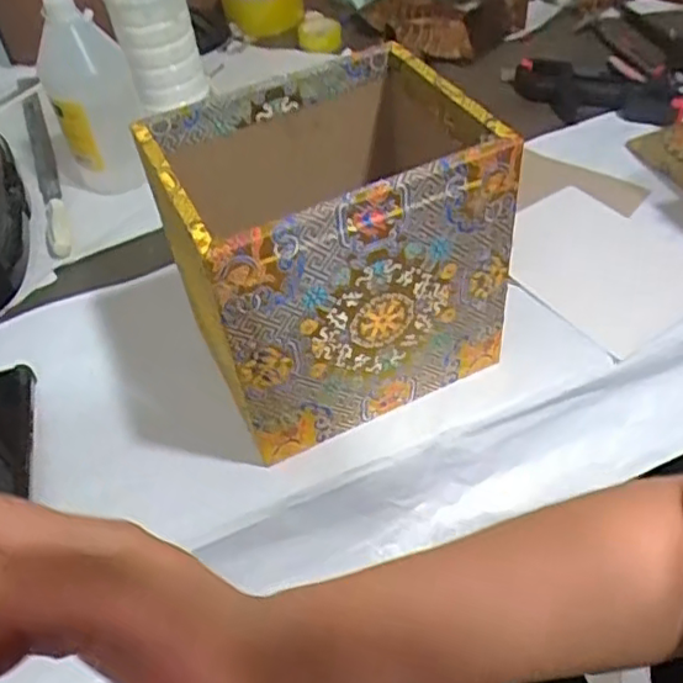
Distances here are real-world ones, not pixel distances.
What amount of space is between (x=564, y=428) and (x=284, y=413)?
0.690 feet

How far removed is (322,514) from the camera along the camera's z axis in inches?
18.29

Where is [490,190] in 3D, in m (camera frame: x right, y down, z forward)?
(0.082, -0.084, 0.395)

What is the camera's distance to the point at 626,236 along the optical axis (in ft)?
1.961

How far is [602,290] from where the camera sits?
587mm

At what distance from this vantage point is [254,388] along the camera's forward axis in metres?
0.413

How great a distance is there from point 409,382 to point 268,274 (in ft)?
0.528

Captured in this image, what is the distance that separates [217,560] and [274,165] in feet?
0.854

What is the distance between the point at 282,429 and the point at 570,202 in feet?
1.129

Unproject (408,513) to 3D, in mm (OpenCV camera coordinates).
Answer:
(45, 116, 482)

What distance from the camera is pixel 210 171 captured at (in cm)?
46.2

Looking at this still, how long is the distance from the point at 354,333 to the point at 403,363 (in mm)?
57

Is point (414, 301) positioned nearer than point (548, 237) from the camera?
Yes

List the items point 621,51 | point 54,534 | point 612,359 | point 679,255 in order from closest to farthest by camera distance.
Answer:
point 54,534
point 612,359
point 679,255
point 621,51

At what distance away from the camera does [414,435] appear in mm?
478

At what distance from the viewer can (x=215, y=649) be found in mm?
194

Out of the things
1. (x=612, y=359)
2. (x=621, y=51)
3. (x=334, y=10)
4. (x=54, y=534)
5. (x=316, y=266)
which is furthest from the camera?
(x=334, y=10)

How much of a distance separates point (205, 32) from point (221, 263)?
686mm

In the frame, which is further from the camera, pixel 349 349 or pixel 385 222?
pixel 349 349

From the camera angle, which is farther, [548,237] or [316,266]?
[548,237]

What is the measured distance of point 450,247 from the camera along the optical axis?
41.0cm

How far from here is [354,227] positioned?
369 millimetres

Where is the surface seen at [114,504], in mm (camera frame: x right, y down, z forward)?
(-147, 105, 459)
